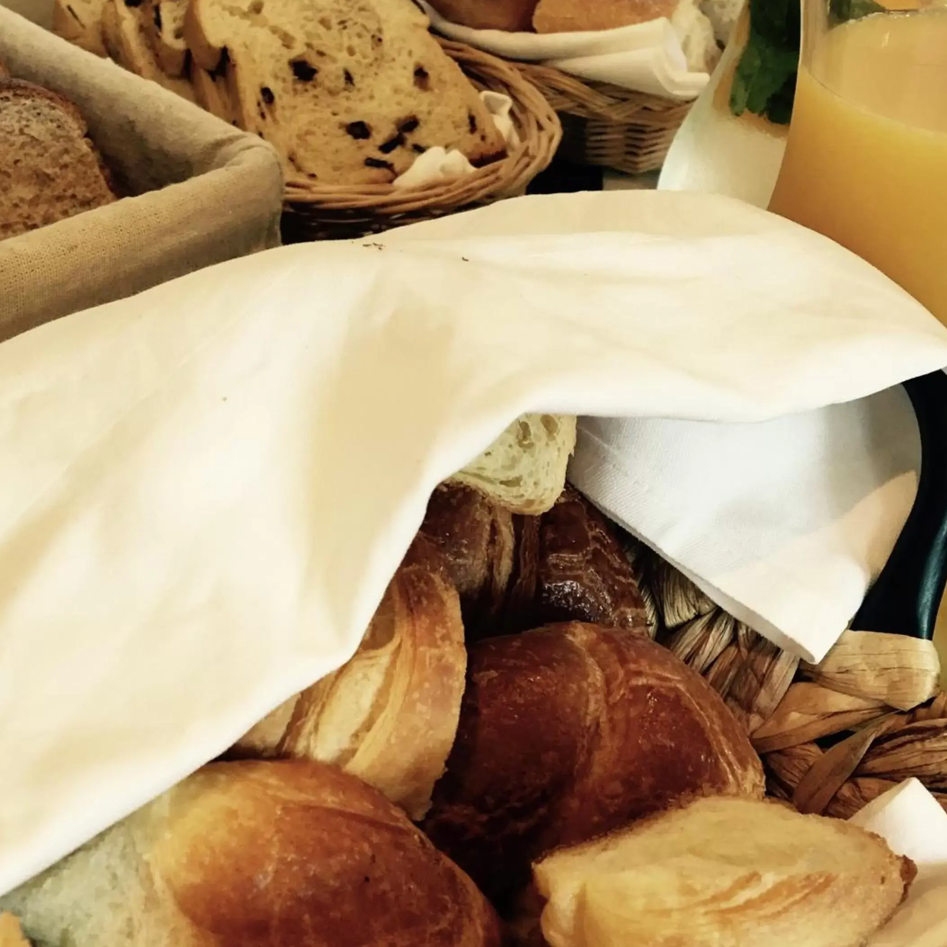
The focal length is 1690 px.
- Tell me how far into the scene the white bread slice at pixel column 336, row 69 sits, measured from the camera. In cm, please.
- 71.6 cm, roughly.
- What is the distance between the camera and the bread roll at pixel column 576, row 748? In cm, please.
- 41.7 cm.
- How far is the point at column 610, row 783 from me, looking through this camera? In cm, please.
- The point at column 610, row 783 sits about 41.6 cm away.
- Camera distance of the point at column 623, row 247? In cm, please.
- Looks like 43.8 cm.
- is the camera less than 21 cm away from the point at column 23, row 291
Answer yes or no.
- no
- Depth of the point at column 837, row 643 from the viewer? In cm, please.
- That's 44.3 cm.
